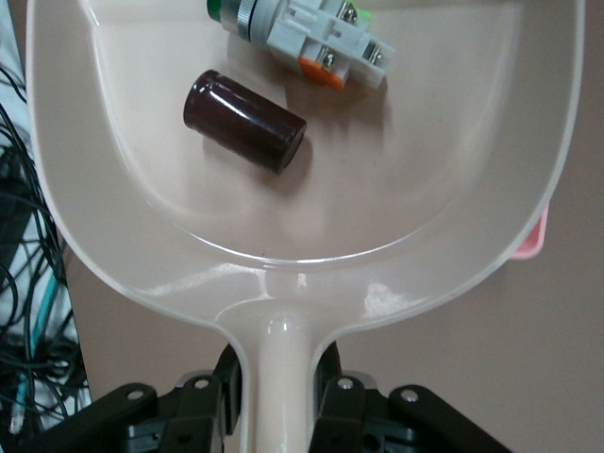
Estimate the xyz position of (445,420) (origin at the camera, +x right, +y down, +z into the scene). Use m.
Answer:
(0.038, 0.051, 0.098)

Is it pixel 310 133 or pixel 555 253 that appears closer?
pixel 310 133

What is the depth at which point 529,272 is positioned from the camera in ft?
1.311

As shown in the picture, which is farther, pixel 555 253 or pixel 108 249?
pixel 555 253

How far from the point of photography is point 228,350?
14.3cm

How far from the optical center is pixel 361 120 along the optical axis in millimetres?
202

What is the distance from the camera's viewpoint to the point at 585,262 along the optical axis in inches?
15.44

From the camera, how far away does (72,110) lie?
0.188 m

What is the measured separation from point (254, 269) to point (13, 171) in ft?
1.306

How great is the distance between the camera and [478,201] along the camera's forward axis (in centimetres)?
18.6

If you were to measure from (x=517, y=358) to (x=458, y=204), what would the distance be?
32.5cm

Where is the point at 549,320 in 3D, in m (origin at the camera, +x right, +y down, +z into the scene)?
(0.276, 0.101, 0.408)

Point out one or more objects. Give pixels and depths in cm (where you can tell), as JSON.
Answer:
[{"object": "bin", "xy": [533, 241]}, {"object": "pan", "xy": [396, 208], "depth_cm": 20.3}]

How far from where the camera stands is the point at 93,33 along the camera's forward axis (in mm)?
205

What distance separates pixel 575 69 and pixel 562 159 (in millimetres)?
41

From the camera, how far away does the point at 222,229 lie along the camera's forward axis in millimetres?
211

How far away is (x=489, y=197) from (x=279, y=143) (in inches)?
4.35

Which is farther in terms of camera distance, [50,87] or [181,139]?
[181,139]
